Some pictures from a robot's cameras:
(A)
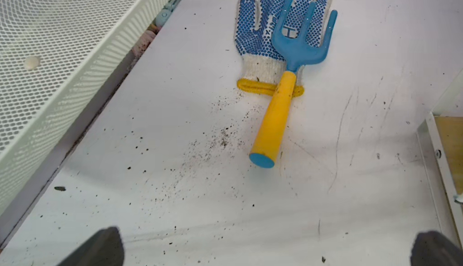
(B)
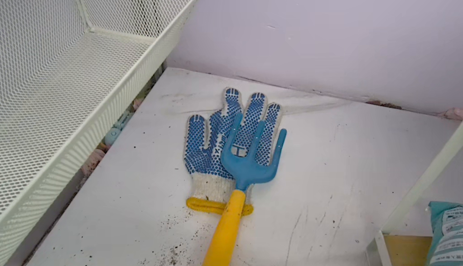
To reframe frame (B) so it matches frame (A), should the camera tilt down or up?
down
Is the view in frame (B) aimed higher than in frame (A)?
yes
